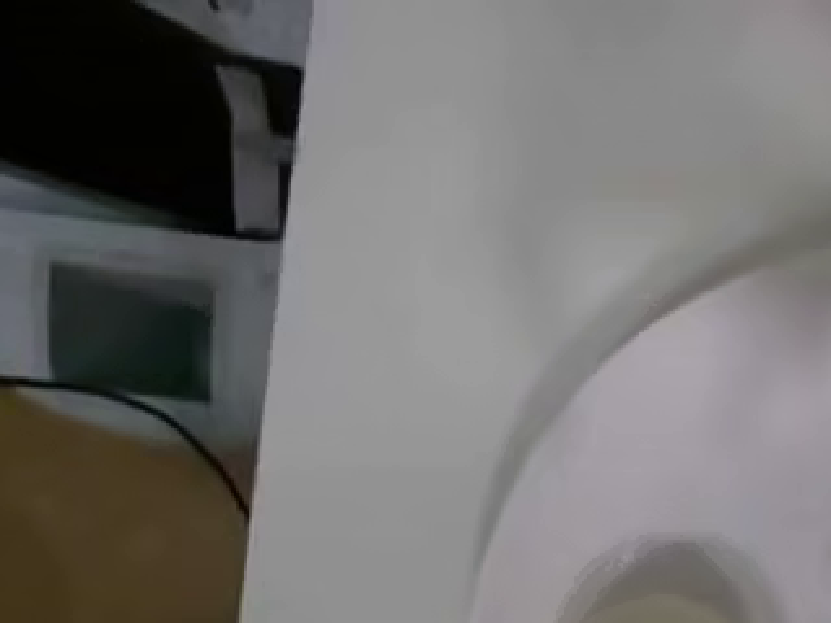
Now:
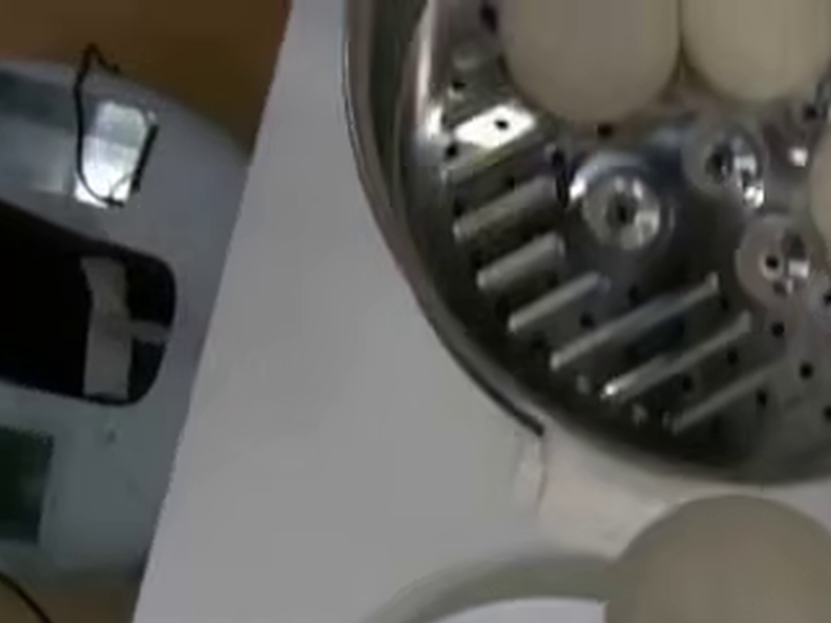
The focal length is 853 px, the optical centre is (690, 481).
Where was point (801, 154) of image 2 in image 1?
out of view
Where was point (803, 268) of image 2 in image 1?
out of view
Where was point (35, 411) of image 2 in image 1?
[192, 256]
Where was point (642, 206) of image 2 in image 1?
out of view
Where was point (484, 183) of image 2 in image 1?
out of view
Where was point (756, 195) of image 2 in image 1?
out of view
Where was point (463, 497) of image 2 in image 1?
[715, 130]
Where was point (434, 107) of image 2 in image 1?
out of view
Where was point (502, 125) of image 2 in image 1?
out of view
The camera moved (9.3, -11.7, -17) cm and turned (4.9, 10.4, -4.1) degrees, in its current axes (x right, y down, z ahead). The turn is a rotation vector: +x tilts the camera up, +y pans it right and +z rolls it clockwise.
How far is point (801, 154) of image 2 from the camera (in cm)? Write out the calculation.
Same point in image 1: out of view, so can't triangulate
Depth by eye ≈ 39.5 cm
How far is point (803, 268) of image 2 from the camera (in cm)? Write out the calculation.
Same point in image 1: out of view, so can't triangulate
Depth by eye ≈ 39.5 cm
